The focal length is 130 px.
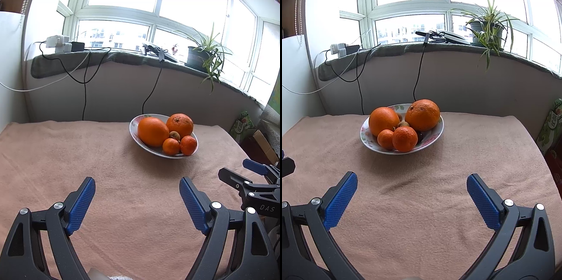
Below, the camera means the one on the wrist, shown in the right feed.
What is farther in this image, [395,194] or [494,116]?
[494,116]

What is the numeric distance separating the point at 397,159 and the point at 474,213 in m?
0.164

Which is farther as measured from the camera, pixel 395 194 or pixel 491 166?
pixel 491 166

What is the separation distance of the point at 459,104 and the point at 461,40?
38.1 centimetres

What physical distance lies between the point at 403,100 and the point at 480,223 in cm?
45.7

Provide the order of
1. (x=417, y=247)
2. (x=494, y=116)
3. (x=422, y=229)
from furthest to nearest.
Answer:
(x=494, y=116), (x=422, y=229), (x=417, y=247)

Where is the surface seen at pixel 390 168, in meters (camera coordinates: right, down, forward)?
(-0.055, 0.050, 0.228)

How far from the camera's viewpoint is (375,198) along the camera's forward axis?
17.9 cm

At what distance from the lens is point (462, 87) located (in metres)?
0.440

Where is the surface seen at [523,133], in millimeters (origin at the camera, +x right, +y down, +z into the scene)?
(275, -14, 279)

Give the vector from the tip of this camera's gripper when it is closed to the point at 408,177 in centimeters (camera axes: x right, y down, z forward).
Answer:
(-1.1, 2.8, 7.8)

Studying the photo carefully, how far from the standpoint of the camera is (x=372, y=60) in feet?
1.273

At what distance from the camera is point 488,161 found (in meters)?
0.227

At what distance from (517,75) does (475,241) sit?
54.9cm

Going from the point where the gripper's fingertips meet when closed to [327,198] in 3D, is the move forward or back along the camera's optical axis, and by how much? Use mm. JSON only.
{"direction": "back", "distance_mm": 66}

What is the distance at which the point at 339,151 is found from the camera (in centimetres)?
25.8

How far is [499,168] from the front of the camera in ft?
0.699

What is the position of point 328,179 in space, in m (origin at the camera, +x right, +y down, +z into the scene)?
(-0.177, 0.079, 0.201)

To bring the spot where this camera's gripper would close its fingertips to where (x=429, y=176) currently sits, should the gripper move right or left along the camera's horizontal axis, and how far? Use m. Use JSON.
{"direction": "right", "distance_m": 0.022}

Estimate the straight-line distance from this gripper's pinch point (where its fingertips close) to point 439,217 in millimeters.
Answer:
84

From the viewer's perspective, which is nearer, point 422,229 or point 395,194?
point 422,229

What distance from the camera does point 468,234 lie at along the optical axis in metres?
0.132

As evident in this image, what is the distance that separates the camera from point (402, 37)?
944 mm

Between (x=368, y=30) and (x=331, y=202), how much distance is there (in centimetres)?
132.7

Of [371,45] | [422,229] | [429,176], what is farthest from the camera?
[371,45]

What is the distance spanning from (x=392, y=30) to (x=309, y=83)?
0.926 m

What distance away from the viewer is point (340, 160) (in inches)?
9.42
